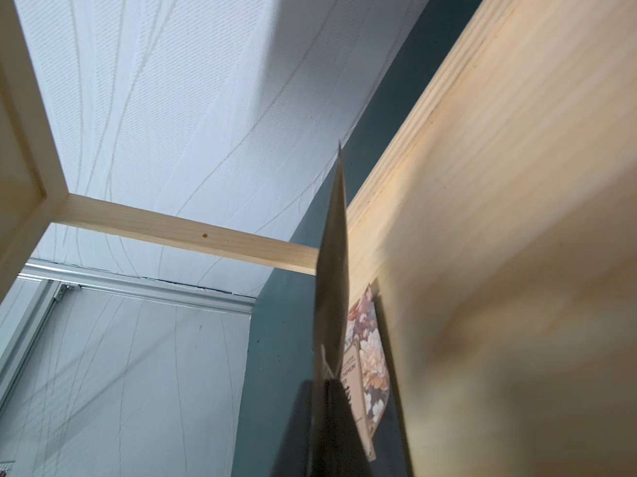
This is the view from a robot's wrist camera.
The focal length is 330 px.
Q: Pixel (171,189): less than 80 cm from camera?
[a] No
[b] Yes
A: [b]
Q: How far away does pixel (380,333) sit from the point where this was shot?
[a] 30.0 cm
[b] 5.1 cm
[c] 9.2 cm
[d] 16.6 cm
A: [d]
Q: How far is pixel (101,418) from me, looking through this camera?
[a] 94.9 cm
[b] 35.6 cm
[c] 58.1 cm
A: [c]
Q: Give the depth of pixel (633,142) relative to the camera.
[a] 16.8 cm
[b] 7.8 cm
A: [b]
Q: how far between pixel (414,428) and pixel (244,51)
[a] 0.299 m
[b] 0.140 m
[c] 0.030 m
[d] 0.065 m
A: [a]
